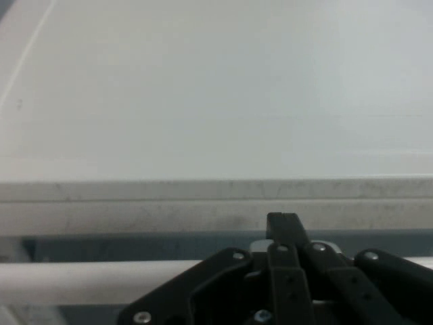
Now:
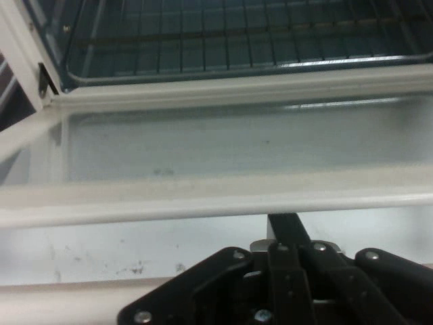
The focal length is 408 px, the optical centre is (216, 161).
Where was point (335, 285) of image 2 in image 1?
on the gripper
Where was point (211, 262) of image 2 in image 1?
on the gripper
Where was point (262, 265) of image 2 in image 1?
on the gripper
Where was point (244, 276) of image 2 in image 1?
moved
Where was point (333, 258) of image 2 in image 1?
on the gripper
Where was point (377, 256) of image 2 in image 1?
on the gripper
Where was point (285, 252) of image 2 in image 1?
on the gripper
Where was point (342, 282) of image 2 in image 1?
on the gripper
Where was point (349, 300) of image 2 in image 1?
on the gripper
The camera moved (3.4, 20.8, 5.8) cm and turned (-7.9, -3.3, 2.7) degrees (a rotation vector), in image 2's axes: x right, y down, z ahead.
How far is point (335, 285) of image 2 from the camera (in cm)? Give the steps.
Same point in image 1: it moves with the camera, so can't triangulate
Depth ≈ 11.1 cm
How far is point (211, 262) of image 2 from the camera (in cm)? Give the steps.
Same point in image 1: it moves with the camera, so can't triangulate
Depth ≈ 12.8 cm
